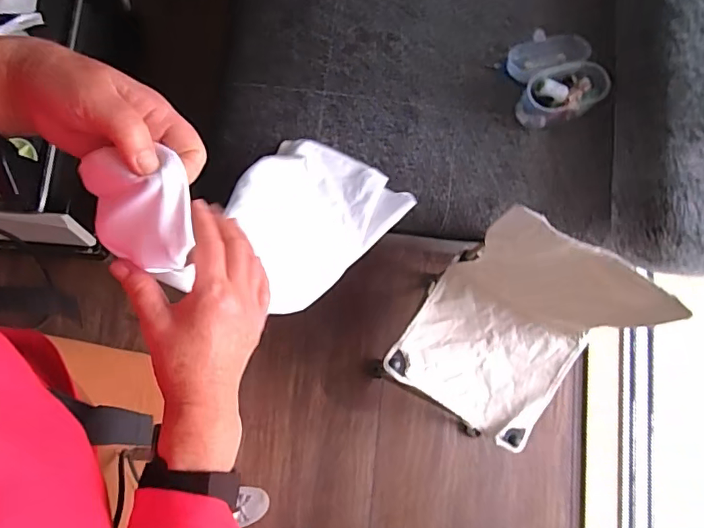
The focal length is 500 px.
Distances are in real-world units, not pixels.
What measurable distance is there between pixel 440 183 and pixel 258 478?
76.9 centimetres

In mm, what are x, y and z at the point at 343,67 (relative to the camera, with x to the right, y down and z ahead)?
(-21, -372, 994)

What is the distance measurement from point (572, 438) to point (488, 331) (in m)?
0.422

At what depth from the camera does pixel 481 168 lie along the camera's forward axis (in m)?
0.966

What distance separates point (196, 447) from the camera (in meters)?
0.306

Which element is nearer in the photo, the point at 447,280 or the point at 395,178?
the point at 395,178

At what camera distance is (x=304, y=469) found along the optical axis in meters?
1.143

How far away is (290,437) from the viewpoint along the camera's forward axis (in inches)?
45.48

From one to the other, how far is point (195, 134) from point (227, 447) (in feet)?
0.669

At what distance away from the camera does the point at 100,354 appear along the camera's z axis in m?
0.716

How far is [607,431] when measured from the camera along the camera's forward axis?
49.09 inches

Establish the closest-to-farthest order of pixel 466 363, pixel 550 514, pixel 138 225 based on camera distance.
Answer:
pixel 138 225 → pixel 466 363 → pixel 550 514

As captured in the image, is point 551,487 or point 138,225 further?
point 551,487

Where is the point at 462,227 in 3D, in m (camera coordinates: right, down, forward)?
(0.200, -0.065, 0.958)

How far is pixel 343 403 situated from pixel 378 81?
0.706 m

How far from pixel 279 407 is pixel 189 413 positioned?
88.4 centimetres

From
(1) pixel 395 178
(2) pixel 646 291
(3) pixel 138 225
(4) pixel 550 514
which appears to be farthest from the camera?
(4) pixel 550 514

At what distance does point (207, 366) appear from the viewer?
32.5 centimetres

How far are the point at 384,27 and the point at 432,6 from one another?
0.112 metres

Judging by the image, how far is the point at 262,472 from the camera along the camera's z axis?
1.134 metres

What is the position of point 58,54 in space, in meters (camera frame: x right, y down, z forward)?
(-0.172, -0.122, 0.290)

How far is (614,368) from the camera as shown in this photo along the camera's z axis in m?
1.284
